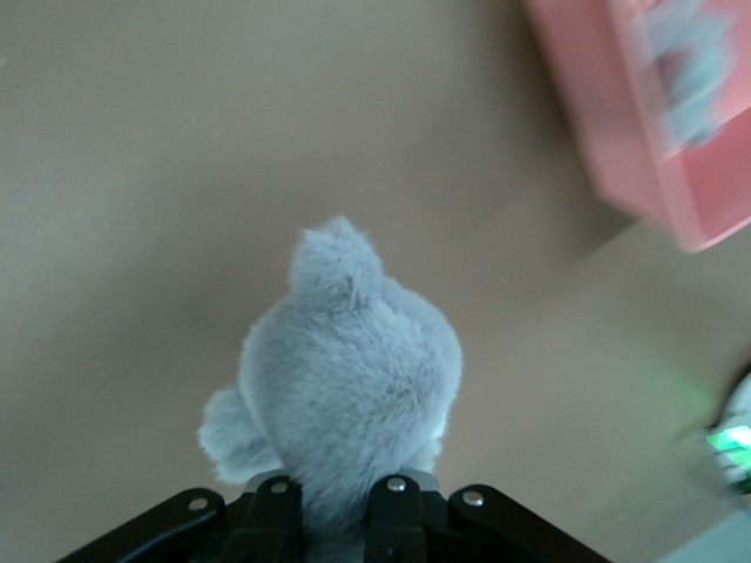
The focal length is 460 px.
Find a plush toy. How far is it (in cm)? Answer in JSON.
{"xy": [340, 399], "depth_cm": 11.5}
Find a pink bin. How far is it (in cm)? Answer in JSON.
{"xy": [692, 190], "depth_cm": 33.6}
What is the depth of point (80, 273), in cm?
32.1
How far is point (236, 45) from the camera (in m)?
0.28
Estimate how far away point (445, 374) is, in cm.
12.8
